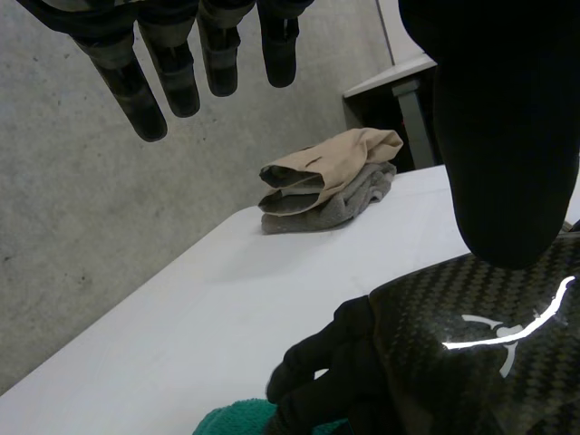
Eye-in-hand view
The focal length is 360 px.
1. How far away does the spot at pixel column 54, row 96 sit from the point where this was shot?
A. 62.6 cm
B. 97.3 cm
A. 62.6 cm
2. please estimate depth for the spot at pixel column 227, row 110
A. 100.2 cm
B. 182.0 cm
A. 100.2 cm
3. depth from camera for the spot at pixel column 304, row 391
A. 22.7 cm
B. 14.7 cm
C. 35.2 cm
B. 14.7 cm
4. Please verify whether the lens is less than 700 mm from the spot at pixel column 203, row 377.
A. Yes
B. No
A. Yes
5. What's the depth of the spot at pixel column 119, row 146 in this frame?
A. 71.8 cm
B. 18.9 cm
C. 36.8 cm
A. 71.8 cm
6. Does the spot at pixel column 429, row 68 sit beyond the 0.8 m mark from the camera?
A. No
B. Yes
B. Yes
